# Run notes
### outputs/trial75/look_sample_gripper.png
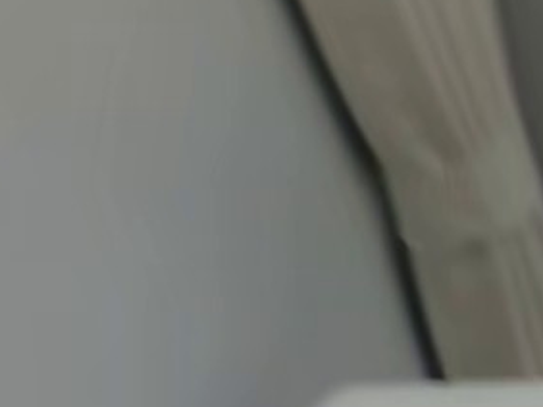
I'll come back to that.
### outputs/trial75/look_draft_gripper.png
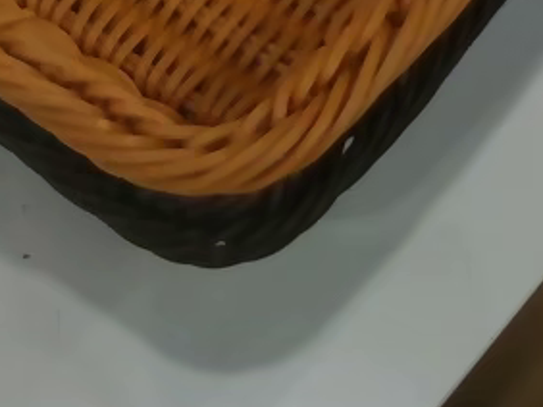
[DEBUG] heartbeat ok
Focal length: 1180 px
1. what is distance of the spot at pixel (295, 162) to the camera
0.25 m
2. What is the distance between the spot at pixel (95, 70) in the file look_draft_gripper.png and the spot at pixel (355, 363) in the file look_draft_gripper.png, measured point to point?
0.16 m
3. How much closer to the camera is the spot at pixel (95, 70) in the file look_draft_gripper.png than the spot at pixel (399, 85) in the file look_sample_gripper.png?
1.01 m
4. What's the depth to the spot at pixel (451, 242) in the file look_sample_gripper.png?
1.39 m
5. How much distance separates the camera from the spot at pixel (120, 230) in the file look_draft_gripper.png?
0.31 m
